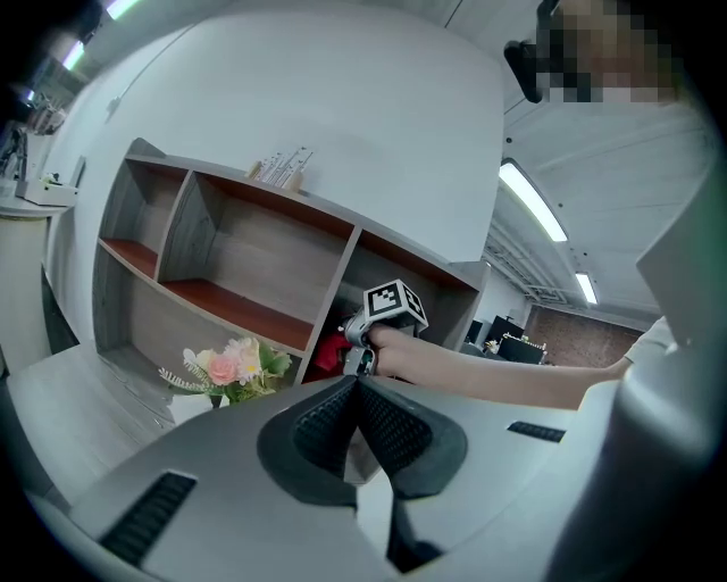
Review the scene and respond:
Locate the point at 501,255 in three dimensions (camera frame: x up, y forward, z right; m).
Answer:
(0.771, 3.076, 2.976)

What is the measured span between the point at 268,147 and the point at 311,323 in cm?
43.5

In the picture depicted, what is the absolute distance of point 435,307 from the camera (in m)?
0.404

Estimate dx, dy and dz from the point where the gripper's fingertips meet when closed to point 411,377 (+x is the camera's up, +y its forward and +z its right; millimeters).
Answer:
(-65, 104, 58)

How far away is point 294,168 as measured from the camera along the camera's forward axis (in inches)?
10.81

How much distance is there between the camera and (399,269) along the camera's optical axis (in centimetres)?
39.5

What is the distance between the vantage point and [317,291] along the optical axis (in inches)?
14.50

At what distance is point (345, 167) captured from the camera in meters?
0.346

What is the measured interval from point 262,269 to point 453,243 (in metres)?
0.469

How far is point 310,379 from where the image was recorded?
0.286 metres

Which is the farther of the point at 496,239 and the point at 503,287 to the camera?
the point at 503,287

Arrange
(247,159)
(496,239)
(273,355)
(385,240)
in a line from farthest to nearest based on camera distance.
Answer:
(496,239) > (247,159) > (385,240) > (273,355)

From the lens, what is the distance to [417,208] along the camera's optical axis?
0.385 meters

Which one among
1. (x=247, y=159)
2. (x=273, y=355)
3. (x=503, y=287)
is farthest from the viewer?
(x=503, y=287)

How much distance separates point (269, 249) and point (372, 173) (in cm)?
29.2

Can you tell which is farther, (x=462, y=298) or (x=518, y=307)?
(x=518, y=307)

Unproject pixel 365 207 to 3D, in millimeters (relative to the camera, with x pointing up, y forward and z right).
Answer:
(189, 365, 4)

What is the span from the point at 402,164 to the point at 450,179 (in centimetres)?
14.2

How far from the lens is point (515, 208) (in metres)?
1.781

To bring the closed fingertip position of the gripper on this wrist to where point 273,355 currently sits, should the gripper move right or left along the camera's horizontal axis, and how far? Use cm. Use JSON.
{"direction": "left", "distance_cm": 13.0}

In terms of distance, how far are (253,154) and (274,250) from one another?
9.92 inches

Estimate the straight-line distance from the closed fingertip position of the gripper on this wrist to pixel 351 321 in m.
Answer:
0.158

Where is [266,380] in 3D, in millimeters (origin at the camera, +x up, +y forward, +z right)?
(-124, 203, -134)

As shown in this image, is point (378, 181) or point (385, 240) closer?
point (385, 240)

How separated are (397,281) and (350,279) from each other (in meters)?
0.135

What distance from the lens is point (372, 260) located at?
0.382m

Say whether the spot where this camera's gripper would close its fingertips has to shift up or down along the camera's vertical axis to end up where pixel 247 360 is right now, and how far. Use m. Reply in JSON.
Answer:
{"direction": "down", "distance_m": 0.037}
